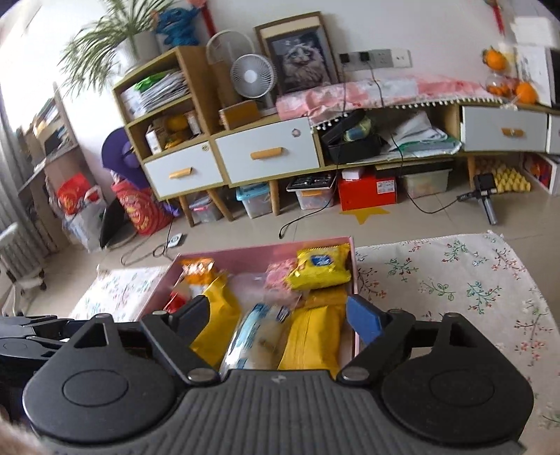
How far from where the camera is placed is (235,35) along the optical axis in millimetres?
821

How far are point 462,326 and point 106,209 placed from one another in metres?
1.495

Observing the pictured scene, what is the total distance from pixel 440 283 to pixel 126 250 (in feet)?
4.695

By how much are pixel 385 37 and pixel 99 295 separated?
49.82 inches

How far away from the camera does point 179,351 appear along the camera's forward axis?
66 millimetres

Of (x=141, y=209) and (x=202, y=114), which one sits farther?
(x=141, y=209)

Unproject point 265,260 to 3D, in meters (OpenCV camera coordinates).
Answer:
(-0.015, 0.029, 0.336)

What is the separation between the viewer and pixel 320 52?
84.4 cm

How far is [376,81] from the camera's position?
0.741m

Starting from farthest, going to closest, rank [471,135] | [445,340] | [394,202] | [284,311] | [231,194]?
[231,194] > [394,202] > [471,135] > [284,311] > [445,340]

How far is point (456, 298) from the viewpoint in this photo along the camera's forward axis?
0.742 ft

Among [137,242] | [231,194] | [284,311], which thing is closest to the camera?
[284,311]

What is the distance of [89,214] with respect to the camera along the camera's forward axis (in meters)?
1.277

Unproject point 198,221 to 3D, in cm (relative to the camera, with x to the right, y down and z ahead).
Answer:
(-38.8, -8.5, 123.4)

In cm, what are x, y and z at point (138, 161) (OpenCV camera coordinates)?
(-65.6, -36.2, 106.6)

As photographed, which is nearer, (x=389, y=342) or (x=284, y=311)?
(x=389, y=342)

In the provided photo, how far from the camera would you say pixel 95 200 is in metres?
1.307

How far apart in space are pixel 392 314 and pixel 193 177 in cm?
104.8

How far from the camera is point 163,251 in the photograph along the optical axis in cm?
112.3

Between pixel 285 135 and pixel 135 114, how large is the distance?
658mm

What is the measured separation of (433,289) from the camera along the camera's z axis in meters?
0.246

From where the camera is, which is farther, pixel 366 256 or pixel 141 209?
pixel 141 209

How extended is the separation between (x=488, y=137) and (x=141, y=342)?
105.0 cm
